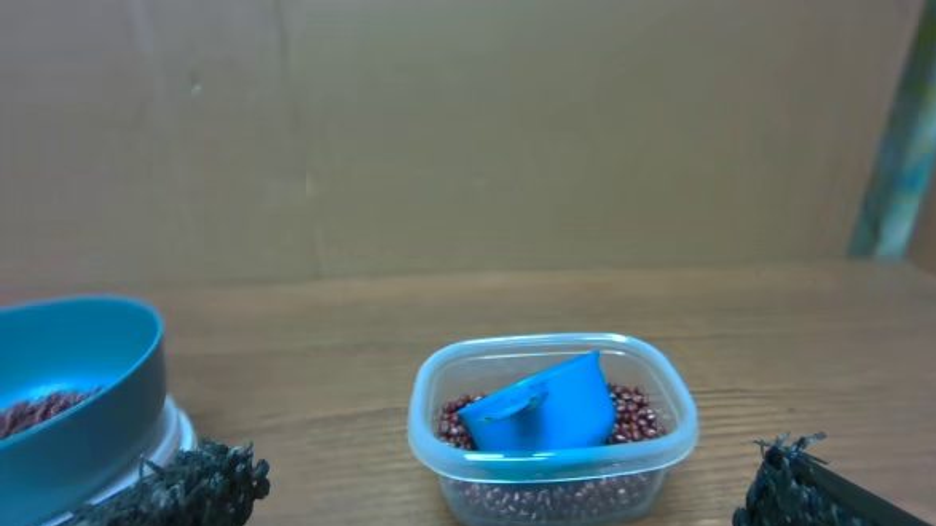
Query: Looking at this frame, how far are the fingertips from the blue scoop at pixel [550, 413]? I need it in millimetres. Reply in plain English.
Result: I estimate 175 mm.
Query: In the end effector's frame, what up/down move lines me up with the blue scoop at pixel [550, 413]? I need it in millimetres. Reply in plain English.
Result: The gripper's vertical error to the blue scoop at pixel [550, 413], expressed in its own frame, is 100 mm down.
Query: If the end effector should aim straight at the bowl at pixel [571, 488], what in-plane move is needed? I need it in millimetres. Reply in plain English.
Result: The offset is 34 mm to the right and 139 mm down.
